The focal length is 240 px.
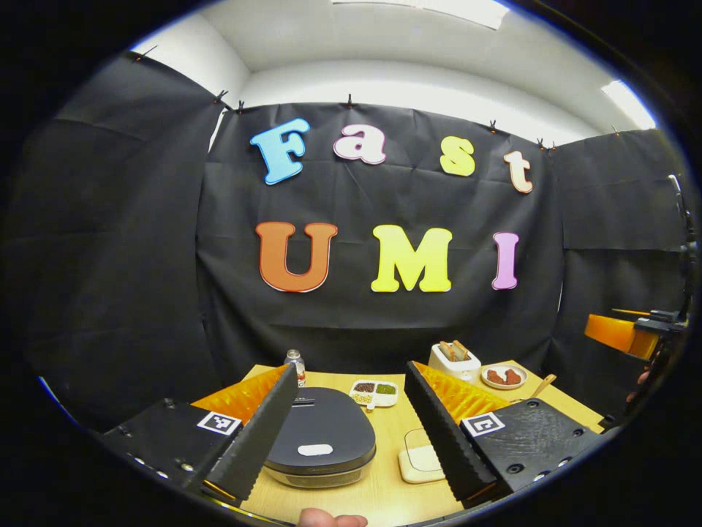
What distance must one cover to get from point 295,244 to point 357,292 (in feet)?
1.067

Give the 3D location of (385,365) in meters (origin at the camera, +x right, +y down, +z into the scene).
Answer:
(0.144, 0.492, 0.897)

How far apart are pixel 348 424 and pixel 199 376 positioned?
75.5cm

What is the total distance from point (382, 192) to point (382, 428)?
37.02 inches

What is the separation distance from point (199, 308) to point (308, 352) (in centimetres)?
49.3

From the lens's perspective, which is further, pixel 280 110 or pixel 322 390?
pixel 280 110

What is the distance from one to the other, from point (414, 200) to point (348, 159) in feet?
1.116

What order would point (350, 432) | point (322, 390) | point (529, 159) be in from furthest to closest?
point (529, 159) > point (322, 390) > point (350, 432)

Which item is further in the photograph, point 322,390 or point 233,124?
point 233,124

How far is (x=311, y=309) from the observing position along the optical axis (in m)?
0.885

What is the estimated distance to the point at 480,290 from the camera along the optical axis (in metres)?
0.888

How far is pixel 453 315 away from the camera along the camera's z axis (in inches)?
35.84

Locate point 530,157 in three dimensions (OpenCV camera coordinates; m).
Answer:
(0.936, -0.643, 0.832)

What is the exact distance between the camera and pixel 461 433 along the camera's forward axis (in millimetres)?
55

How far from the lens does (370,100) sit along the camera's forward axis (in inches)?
35.68

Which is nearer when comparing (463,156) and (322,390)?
(322,390)

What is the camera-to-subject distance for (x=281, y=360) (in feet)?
2.841

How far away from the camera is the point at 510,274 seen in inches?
33.71

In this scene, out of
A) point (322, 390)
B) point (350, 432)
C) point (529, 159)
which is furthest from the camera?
point (529, 159)

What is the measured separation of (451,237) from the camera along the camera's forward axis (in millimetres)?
930

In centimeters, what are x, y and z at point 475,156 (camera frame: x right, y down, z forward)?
(60.6, -60.4, 91.6)

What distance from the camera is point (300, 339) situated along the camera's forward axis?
86.7 cm

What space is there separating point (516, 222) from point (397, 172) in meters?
0.606
